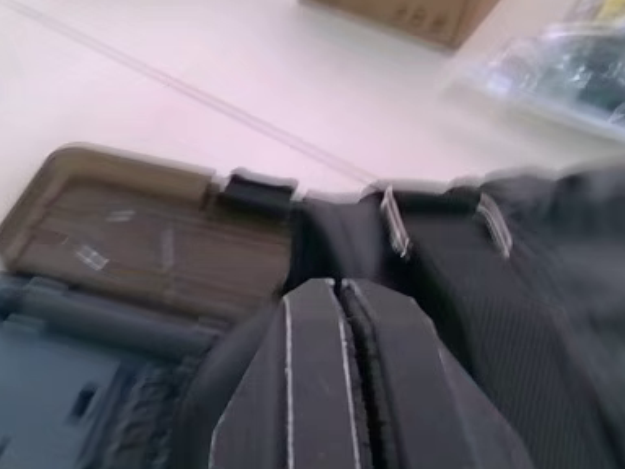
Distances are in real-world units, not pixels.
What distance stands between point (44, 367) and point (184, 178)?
127 millimetres

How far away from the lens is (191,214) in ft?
1.01

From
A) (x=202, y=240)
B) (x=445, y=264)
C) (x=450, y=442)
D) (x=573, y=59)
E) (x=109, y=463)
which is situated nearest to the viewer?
(x=450, y=442)

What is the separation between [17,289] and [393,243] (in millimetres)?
167

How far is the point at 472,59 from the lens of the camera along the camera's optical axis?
453 mm

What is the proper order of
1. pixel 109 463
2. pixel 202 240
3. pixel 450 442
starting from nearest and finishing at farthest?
pixel 450 442, pixel 109 463, pixel 202 240

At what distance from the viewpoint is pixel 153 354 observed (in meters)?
0.24

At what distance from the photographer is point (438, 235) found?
157 millimetres

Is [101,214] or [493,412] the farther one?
[101,214]

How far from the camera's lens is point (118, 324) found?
0.788 feet

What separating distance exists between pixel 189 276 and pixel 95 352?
6.0 centimetres

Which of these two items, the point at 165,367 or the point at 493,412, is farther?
the point at 165,367

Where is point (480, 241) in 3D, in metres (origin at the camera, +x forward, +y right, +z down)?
(0.160, 0.040, 0.002)

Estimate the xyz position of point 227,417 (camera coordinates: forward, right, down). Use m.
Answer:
(0.065, -0.009, 0.019)

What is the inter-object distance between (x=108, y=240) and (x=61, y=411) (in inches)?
3.64

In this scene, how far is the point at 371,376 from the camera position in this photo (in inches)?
2.69

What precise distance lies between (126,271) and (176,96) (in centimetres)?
14.7

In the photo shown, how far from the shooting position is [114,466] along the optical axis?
0.21 metres

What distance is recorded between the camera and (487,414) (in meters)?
0.07

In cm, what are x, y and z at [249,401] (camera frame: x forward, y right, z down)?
(6.6, -0.7, 1.7)

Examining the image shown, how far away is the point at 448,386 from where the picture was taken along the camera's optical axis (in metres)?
0.07

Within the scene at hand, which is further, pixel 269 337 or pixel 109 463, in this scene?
pixel 109 463
